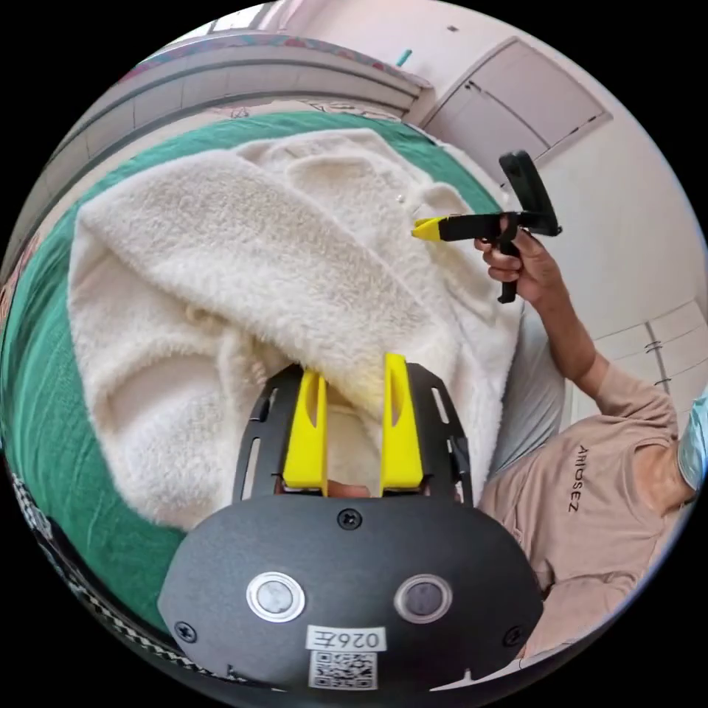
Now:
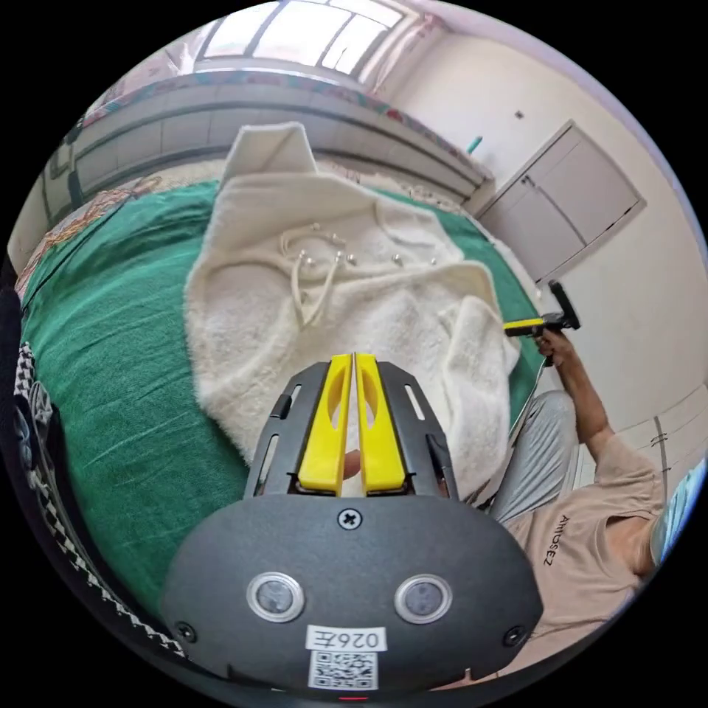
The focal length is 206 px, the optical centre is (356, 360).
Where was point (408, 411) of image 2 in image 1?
moved
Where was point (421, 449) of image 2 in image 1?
on the gripper
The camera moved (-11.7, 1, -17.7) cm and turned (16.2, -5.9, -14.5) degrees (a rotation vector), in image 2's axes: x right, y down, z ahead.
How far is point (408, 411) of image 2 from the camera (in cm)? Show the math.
In image 1: it moved, so can't triangulate
Depth ≈ 8.6 cm
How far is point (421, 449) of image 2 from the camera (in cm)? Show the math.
In image 1: it moves with the camera, so can't triangulate
Depth ≈ 7.1 cm
